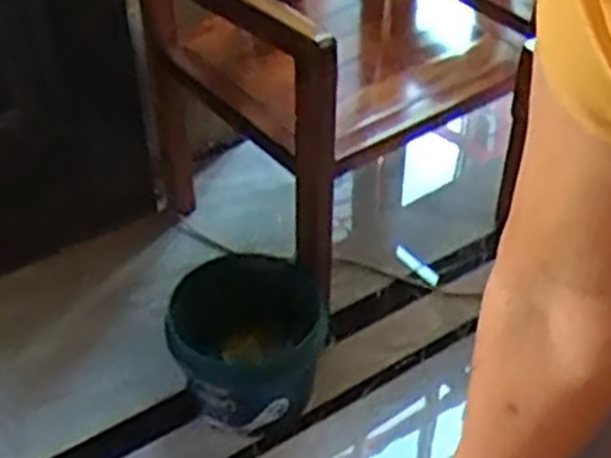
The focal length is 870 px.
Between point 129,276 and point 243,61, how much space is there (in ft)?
1.882

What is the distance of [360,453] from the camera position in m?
1.438

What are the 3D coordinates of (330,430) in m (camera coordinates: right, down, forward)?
(0.042, 0.338, 1.461)

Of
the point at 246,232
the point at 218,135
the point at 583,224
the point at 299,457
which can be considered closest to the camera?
the point at 583,224

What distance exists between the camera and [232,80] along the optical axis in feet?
5.103

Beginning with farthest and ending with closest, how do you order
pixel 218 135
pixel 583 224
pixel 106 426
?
pixel 218 135 → pixel 106 426 → pixel 583 224

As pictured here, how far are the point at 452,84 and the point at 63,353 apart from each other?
3.020 ft

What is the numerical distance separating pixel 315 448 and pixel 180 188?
0.726 metres

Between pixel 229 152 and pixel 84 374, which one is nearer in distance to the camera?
pixel 84 374

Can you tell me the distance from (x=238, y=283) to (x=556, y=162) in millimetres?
1197

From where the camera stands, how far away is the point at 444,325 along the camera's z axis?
1651 millimetres

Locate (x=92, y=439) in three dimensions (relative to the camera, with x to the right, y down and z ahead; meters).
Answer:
(-0.367, 0.361, 1.504)

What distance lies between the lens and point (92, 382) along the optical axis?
5.171 ft

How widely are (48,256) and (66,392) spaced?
444mm

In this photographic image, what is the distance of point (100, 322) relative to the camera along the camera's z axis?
1.824 m

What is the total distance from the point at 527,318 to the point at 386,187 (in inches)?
66.96

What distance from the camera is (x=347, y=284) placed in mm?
1672

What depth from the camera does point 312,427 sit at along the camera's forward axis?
1.454 m

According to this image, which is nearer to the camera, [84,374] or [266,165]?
[84,374]

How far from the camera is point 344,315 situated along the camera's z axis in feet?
5.410

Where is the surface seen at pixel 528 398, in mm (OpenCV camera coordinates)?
(123, 93, 477)

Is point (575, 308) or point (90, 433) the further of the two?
point (90, 433)

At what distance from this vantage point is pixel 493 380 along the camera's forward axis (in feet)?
1.630
